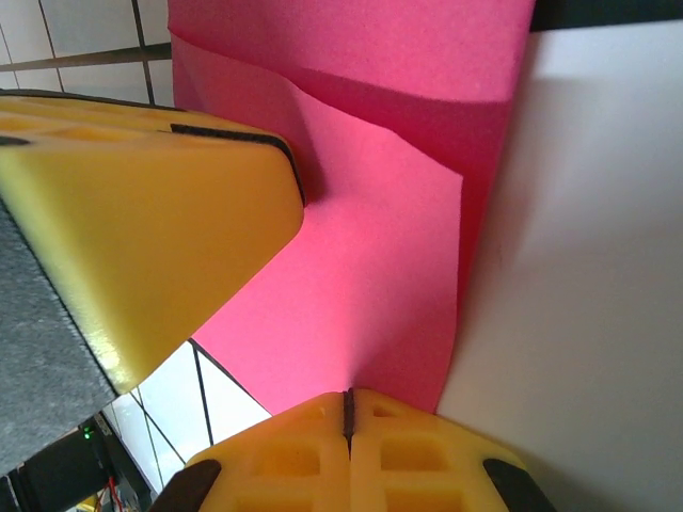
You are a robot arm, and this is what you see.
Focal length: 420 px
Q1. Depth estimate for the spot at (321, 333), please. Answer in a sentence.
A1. Relative to the camera, the spot at (321, 333) sits at a depth of 9.6 cm.

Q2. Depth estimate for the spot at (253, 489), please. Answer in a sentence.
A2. Relative to the camera, the spot at (253, 489) sits at a depth of 5.8 cm.

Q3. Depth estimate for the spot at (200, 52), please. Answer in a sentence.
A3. Relative to the camera, the spot at (200, 52) sits at a depth of 9.8 cm.

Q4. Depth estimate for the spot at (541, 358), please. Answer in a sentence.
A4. Relative to the camera, the spot at (541, 358) sits at a depth of 6.0 cm.

